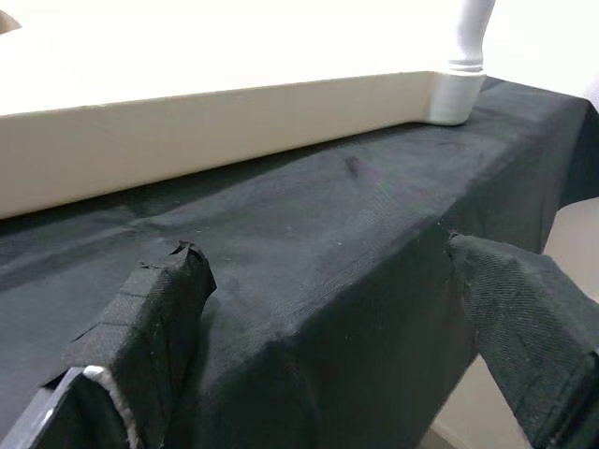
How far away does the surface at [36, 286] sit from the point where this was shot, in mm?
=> It's 115 mm away.
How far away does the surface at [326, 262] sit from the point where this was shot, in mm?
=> It's 141 mm away.
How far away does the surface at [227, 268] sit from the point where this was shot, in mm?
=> It's 131 mm away.
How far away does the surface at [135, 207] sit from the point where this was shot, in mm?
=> It's 157 mm away.
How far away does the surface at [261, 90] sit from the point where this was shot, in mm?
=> It's 181 mm away.
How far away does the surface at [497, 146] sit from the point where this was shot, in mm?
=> It's 264 mm away.
